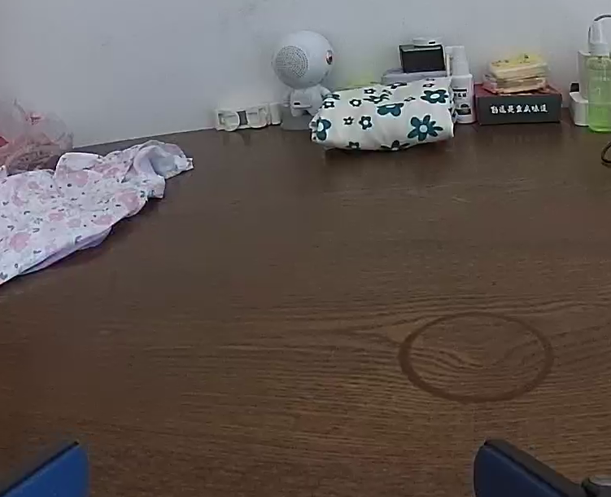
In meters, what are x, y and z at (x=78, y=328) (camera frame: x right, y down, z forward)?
(-0.149, 0.051, 0.378)

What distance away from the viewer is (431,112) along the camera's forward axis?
620 millimetres

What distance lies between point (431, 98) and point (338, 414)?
452mm

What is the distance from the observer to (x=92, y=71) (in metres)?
0.922

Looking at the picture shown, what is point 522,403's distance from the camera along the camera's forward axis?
9.96 inches

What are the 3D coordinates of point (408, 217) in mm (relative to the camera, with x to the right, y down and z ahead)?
(81, -25, 472)

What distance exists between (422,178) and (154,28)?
0.540m

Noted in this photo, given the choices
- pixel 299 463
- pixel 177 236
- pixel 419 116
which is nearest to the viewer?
pixel 299 463

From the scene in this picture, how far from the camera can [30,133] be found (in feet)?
2.751

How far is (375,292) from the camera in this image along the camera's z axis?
36.7 cm

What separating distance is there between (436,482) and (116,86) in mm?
863

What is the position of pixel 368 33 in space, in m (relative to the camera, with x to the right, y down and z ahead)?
(0.087, -0.297, 0.804)

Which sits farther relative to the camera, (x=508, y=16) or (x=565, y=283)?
(x=508, y=16)

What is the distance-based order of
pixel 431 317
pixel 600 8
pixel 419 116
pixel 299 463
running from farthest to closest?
pixel 600 8
pixel 419 116
pixel 431 317
pixel 299 463

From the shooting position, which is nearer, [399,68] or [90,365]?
[90,365]

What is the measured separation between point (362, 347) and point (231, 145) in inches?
20.45

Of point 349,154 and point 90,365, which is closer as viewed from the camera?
point 90,365

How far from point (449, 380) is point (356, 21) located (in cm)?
64.4

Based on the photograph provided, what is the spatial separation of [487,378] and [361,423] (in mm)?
65

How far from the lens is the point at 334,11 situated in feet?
2.628

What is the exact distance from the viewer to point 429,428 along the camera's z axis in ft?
0.819

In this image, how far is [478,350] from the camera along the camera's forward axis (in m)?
0.296

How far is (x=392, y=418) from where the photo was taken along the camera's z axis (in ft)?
0.848
